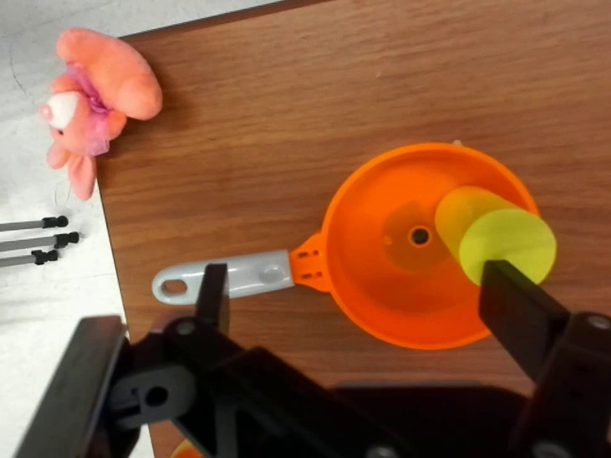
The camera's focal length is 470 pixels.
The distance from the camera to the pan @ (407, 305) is 224 mm.
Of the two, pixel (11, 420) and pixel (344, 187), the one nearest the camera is pixel (344, 187).
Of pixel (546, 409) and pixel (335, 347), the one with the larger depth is pixel (335, 347).
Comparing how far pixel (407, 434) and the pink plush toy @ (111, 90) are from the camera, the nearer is pixel (407, 434).
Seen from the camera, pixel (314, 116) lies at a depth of 234 mm.
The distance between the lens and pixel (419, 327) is 215 mm.
